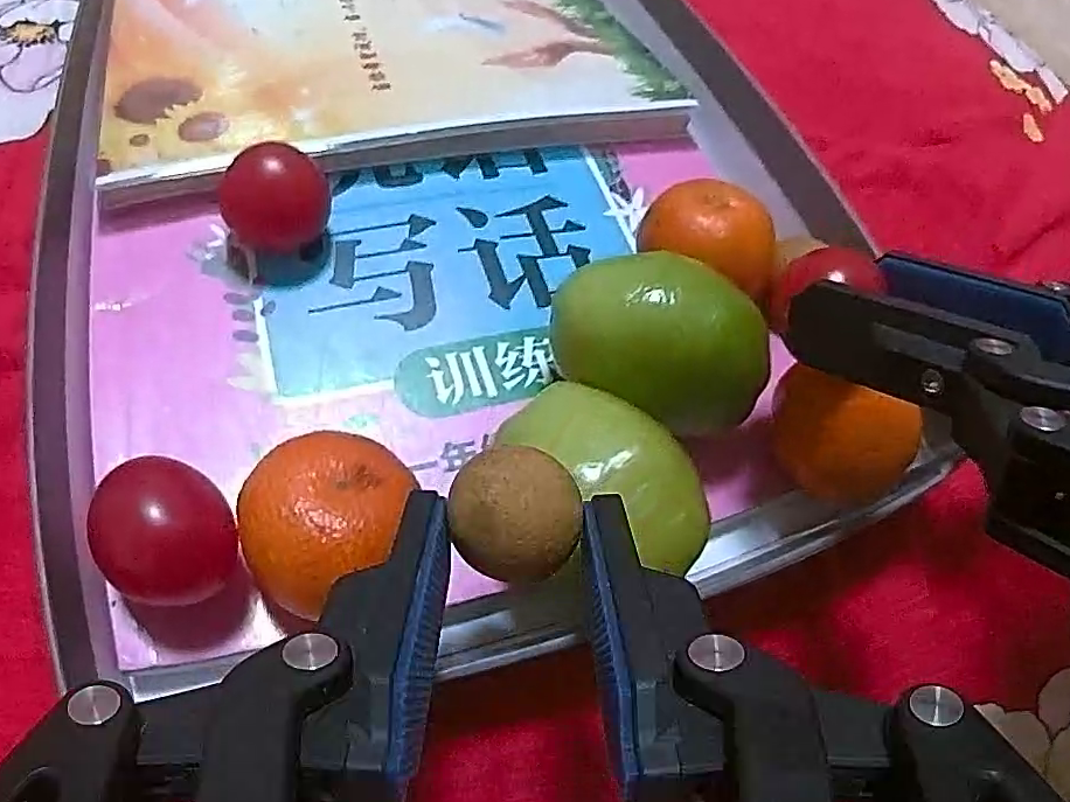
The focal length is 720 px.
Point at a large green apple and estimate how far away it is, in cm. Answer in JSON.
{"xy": [610, 444], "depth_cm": 14.1}
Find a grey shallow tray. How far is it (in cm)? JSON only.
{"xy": [741, 127], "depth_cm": 24.8}
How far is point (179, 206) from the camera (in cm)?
19.4
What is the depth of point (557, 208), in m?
0.22
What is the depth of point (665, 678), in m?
0.08
